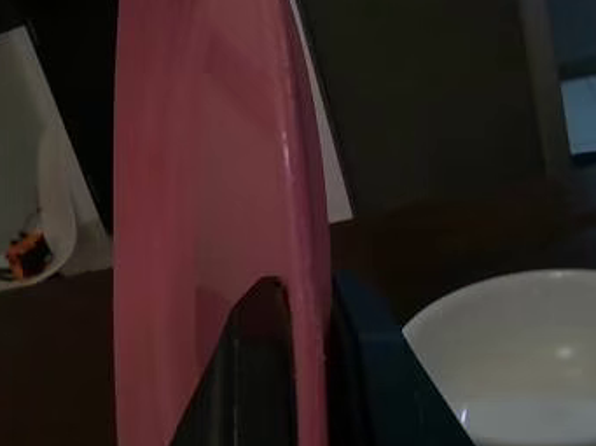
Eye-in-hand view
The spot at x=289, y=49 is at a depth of 7.3 cm.
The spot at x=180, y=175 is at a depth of 18.5 cm.
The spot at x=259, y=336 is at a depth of 8.3 cm.
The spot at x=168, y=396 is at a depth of 19.3 cm.
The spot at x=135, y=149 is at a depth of 20.3 cm.
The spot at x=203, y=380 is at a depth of 8.0 cm.
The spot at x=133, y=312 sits 20.7 cm from the camera.
